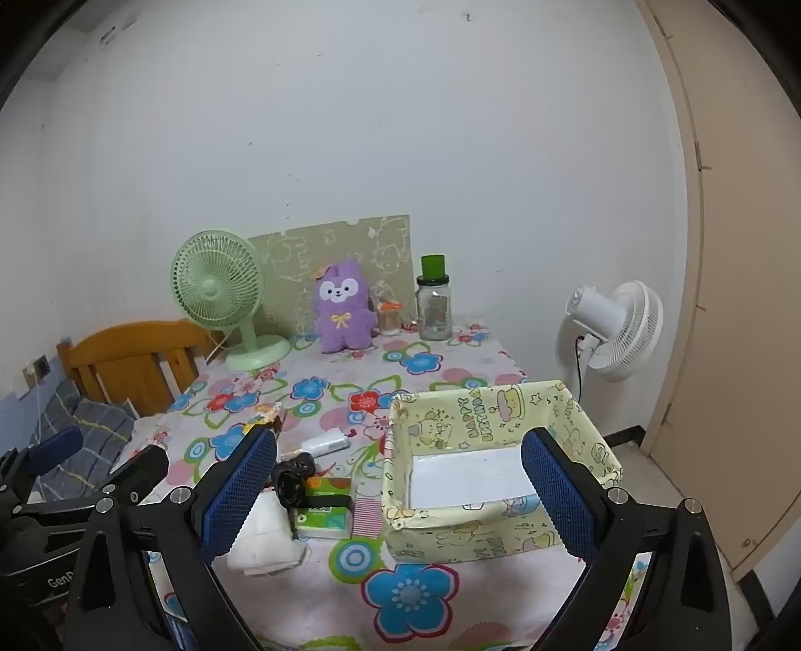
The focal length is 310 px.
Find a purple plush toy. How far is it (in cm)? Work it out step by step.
Position in the image: (346, 322)
Edge pixels: (315, 308), (367, 303)
Size in the image = √((367 − 315)² + (308 − 303)²) = 52 px
Actual size ≈ 12.2 cm
Distance from the camera = focal length × actual size ÷ size in the image = 310 × 12.2 ÷ 52 = 72.7 cm
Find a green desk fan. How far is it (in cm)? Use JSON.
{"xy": [218, 279], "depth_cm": 51.9}
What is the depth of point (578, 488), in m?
0.068
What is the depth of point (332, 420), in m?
0.458
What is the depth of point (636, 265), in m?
0.783
